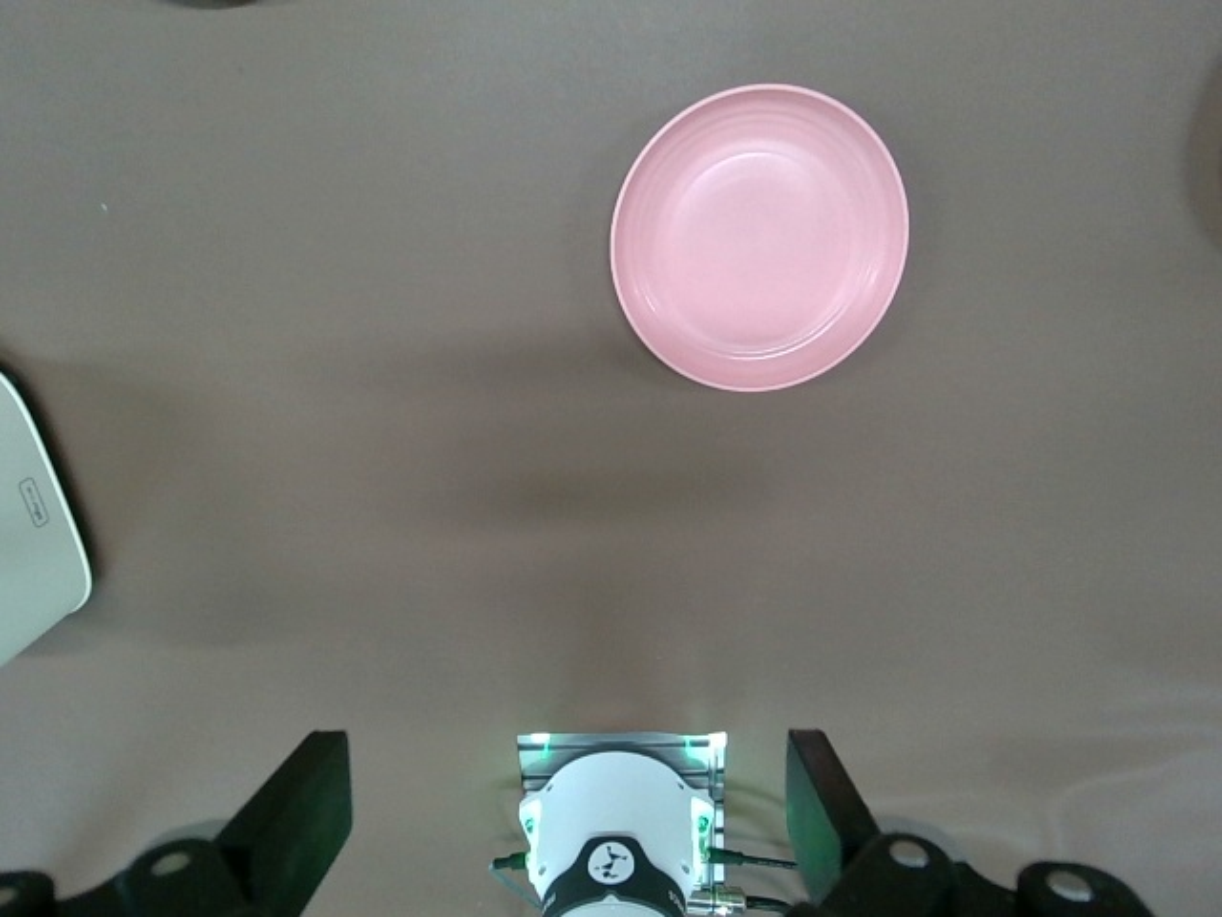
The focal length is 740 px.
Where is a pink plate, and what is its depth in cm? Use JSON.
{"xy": [760, 211], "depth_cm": 50.1}
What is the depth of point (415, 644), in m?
0.646
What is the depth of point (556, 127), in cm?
48.7
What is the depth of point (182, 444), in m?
0.575
